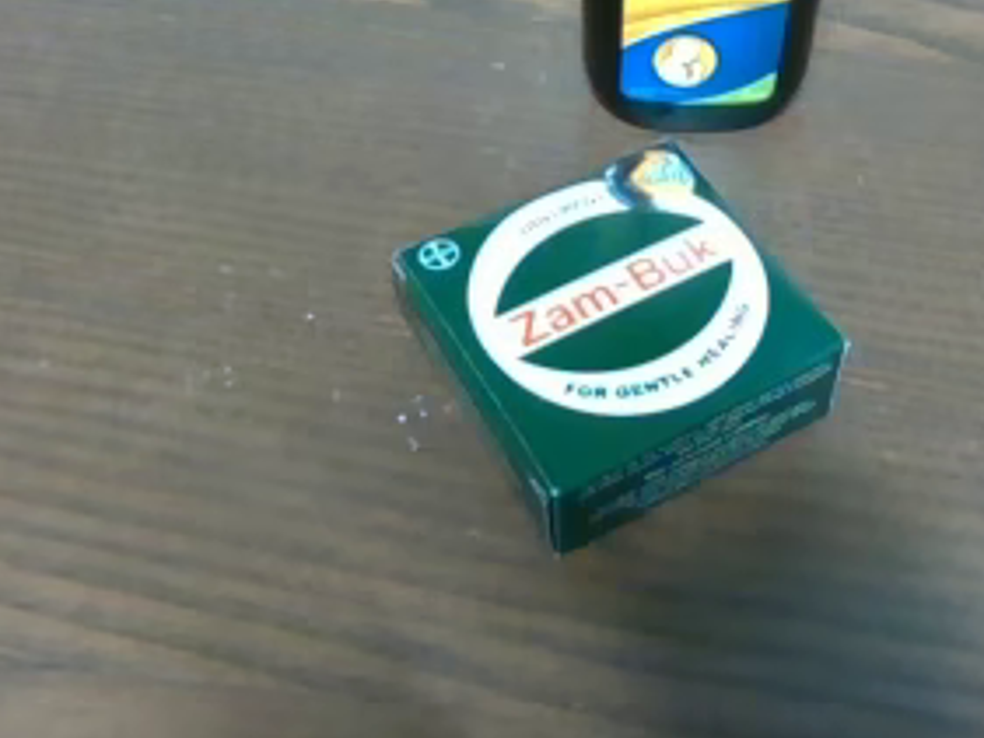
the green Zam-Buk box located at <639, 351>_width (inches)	2.5
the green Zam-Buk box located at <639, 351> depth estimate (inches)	8.2
